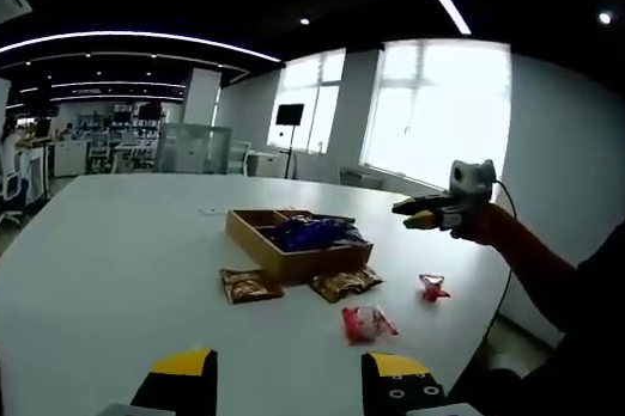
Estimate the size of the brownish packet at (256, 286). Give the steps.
True span ≈ 7.3 cm
Endpoints: (224, 286), (279, 286)
Span in the image = 279 − 224 = 55 px
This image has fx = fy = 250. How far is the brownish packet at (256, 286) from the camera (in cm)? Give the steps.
Distance from the camera = focal length × true span ÷ span in the image = 250 × 7.3 ÷ 55 = 33.2 cm
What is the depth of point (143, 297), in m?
0.26
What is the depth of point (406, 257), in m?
0.54
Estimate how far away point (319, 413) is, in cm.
16.5
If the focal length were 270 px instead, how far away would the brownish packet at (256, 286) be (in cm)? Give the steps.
Distance from the camera = focal length × true span ÷ span in the image = 270 × 7.3 ÷ 55 = 35.8 cm
